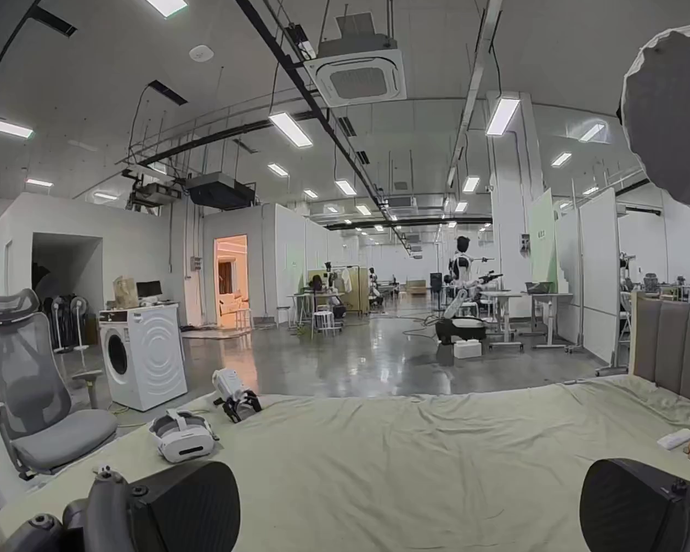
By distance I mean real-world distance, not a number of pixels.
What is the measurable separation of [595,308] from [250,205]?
743.4cm

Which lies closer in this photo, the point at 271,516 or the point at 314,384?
the point at 271,516

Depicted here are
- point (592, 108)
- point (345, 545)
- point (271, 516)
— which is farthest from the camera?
point (592, 108)

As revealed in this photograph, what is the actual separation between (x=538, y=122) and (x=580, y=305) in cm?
503.5

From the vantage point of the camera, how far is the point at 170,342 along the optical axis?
2496mm

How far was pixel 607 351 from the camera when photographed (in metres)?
2.179

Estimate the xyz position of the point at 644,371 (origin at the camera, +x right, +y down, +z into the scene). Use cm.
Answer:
(120.0, 36.6, 80.7)

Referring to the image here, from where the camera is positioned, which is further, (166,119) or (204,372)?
(166,119)

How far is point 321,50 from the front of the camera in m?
2.850

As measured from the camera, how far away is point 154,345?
2332mm

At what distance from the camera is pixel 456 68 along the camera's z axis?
4.836 metres

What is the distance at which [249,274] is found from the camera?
24.046 ft

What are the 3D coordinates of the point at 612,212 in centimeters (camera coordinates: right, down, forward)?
(235.9, -66.3, 206.2)

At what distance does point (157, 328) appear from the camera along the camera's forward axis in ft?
7.815

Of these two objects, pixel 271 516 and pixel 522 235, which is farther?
pixel 522 235

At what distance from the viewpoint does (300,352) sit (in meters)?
4.433

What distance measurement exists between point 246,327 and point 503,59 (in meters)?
7.621

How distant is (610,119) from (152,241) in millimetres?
11258

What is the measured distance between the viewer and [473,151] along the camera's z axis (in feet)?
21.287

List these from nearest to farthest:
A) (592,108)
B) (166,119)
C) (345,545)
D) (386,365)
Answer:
(345,545)
(386,365)
(592,108)
(166,119)

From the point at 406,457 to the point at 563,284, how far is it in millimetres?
3579

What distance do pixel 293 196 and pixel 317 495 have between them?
26.166 feet

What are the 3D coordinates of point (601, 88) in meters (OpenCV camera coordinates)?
(4.837, -4.102, 4.076)
